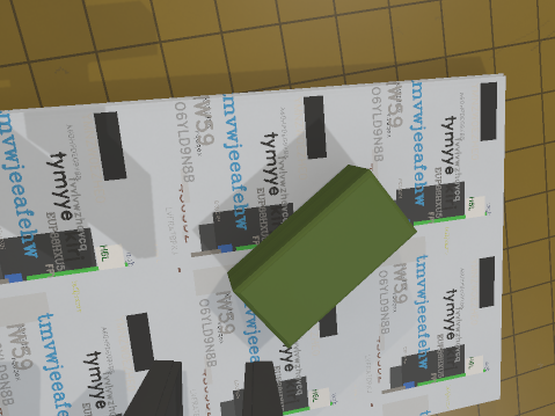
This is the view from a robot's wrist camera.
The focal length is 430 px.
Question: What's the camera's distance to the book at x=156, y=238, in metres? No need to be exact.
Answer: Around 0.14 m

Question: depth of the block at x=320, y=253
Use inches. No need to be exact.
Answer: Around 5 in

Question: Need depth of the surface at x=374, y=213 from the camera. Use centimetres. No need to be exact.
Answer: Around 13 cm

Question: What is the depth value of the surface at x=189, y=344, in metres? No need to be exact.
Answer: Around 0.15 m

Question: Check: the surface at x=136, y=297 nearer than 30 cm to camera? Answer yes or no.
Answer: Yes

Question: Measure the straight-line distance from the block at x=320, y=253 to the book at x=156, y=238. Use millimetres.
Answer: Around 52 mm

